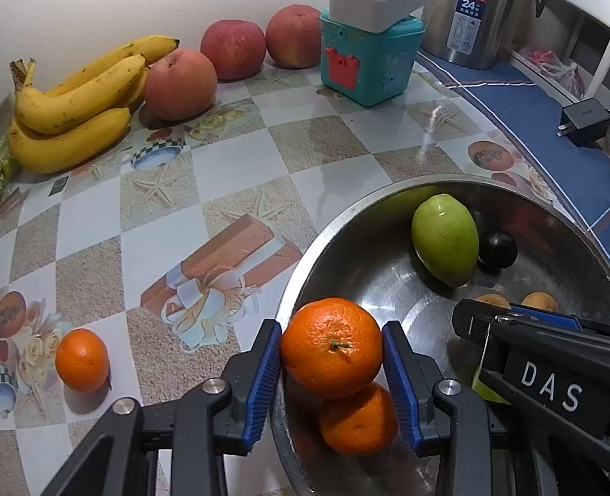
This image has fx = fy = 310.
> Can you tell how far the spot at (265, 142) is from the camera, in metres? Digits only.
0.240
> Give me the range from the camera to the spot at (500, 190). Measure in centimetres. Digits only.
17.4
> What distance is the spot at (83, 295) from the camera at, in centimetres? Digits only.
17.5
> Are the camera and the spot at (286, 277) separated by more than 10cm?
Yep
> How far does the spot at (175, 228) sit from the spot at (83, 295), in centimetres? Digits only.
8.4
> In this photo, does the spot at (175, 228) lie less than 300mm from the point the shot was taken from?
Yep
